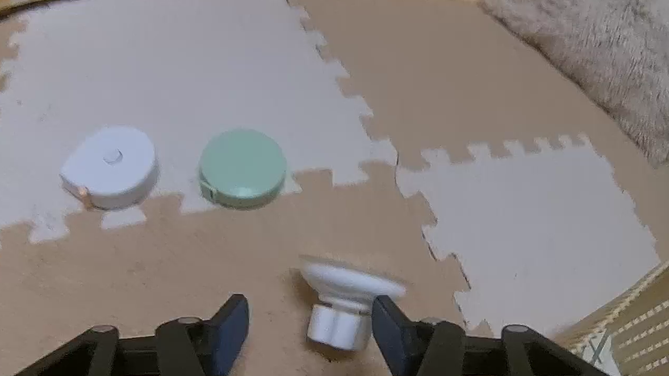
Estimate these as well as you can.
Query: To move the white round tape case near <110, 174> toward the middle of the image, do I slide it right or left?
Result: right
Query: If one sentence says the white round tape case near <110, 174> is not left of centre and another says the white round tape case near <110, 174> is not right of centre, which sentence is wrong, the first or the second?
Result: the first
